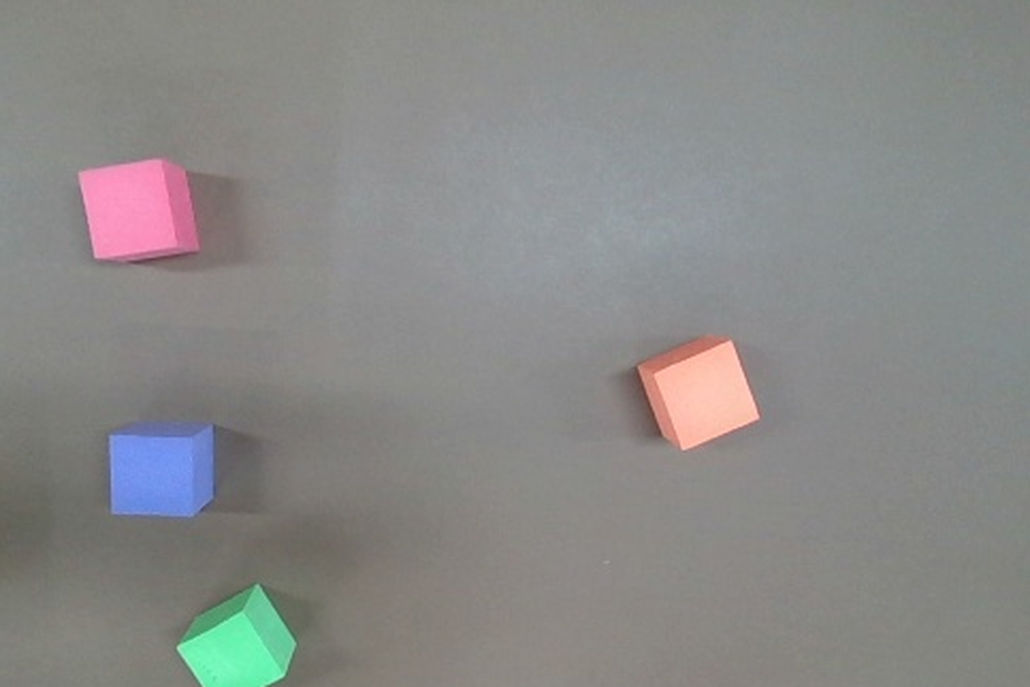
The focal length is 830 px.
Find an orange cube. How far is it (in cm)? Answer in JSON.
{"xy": [694, 382], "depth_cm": 58.7}
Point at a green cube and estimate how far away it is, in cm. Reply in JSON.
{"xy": [235, 649], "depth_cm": 61.6}
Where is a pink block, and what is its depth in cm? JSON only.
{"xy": [139, 212], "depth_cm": 56.3}
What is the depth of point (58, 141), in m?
0.609
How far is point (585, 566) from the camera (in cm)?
67.3
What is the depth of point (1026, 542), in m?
0.673
